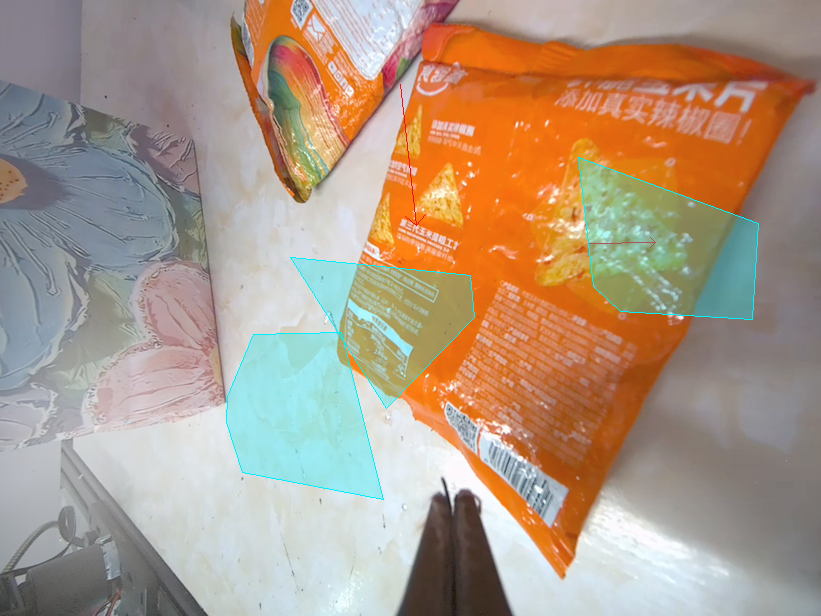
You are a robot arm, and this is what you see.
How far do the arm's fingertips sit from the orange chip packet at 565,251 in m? 0.077 meters
